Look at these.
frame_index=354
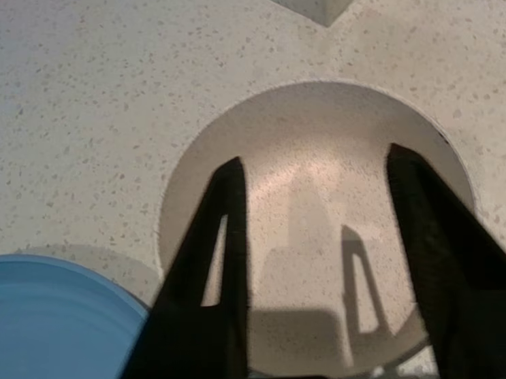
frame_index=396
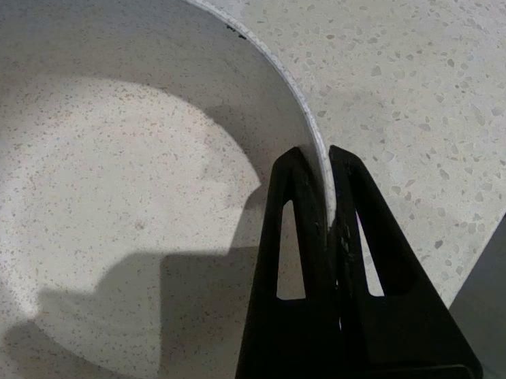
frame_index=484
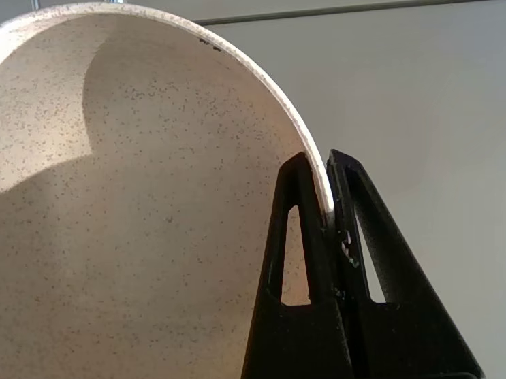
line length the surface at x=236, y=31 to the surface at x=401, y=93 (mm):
97
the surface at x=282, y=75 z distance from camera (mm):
247
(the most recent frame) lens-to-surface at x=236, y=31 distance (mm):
250
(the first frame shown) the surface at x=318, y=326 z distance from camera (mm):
192
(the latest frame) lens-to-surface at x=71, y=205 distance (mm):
180
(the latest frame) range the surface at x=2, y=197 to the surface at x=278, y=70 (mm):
148
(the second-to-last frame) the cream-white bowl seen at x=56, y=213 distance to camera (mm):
171
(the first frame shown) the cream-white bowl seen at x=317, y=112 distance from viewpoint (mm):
200
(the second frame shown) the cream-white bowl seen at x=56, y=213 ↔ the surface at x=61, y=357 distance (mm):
52
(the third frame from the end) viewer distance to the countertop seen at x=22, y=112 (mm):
276
